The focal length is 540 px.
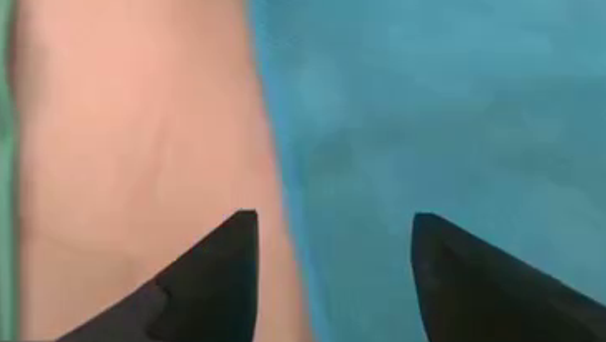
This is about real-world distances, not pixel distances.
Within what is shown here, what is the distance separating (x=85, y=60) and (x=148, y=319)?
0.118m

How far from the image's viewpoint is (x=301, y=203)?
153 mm

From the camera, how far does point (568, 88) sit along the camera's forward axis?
0.532 feet

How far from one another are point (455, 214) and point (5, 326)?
12.8 cm

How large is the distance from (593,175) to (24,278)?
16.4 cm

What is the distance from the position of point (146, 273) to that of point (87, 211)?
2.5 cm

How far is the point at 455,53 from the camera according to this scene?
0.536 feet

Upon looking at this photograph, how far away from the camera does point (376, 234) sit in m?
0.152

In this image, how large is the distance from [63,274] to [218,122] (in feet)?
0.200

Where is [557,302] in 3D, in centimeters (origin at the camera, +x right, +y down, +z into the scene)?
(3.4, 1.8, 7.4)

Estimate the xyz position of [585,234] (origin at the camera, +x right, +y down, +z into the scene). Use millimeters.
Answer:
(79, 18, 154)

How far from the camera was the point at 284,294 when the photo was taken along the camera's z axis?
0.149 metres

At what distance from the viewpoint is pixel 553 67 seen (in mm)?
163

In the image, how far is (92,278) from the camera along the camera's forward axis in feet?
0.486

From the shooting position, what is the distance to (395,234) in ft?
0.501

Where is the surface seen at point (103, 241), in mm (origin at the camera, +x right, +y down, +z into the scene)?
(-56, 20, 150)

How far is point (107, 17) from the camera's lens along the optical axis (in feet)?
0.535

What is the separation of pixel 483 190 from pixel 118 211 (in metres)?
0.104
